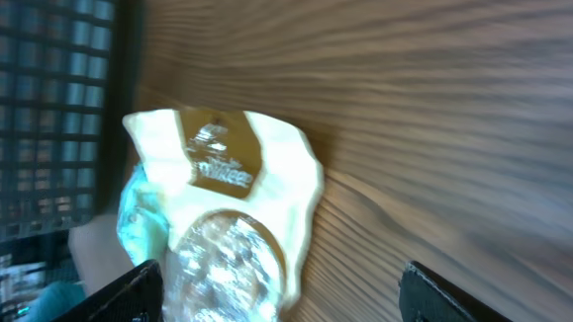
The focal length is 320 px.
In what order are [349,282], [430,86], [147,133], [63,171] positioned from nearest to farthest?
[430,86]
[349,282]
[147,133]
[63,171]

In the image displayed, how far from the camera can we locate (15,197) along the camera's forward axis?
1.213ft

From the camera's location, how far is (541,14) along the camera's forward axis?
12.2cm

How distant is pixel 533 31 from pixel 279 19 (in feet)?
0.508

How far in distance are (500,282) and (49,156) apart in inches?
17.92

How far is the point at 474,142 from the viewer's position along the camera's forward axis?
0.447 ft

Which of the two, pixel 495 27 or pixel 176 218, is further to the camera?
pixel 176 218

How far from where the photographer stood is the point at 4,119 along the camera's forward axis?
1.120ft

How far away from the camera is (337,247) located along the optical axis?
0.184m

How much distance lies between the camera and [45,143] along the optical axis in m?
0.375

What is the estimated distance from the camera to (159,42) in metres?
0.387

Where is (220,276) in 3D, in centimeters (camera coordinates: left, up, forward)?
(4.5, -7.8, 21.5)

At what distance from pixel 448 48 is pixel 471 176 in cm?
5.8

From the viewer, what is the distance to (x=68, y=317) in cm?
6.1

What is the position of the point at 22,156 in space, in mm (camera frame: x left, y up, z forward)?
(307, 5, 363)

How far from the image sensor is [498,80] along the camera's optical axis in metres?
0.131

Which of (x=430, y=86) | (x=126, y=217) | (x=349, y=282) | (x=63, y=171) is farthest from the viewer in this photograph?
(x=63, y=171)

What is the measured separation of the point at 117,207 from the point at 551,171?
48.8 centimetres

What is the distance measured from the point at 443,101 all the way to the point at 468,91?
0.035 ft

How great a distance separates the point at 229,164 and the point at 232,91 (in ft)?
0.279

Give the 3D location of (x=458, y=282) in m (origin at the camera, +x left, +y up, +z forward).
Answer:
(-0.074, -0.052, 0.138)

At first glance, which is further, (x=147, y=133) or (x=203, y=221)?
(x=147, y=133)
